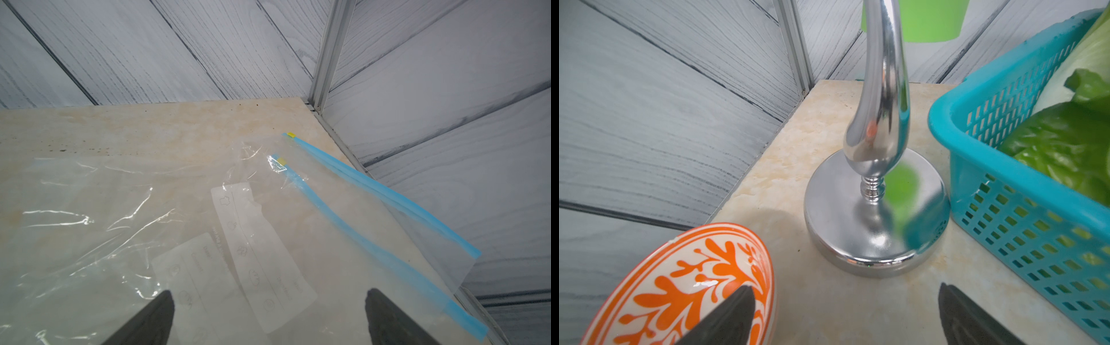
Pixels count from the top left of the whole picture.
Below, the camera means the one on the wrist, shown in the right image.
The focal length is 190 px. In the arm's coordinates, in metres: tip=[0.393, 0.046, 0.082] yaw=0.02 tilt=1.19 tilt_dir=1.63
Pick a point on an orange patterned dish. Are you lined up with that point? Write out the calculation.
Orange patterned dish: pixel (693, 284)
Where the gripper would land if it went straight down: (850, 317)
Error right in the image ≈ -0.122 m
Error up in the image ≈ 0.019 m
Image right, in the arm's axes = (cos(yaw), sin(yaw)) = (cos(0.02), sin(0.02)) = (1.000, 0.020)
Image up, in the arm's axes = (-sin(yaw), cos(yaw)) = (-0.020, 1.000)
Move = error right × image right + error up × image up = -0.122 × (1.000, 0.020) + 0.019 × (-0.020, 1.000) = (-0.122, 0.017) m
Target = tip + move = (0.393, 0.046) + (-0.122, 0.017) = (0.271, 0.063) m
Length of the move = √((-0.122)² + 0.017²) = 0.123 m
Lined up (within 0.02 m)? 0.123 ≥ 0.02, so no
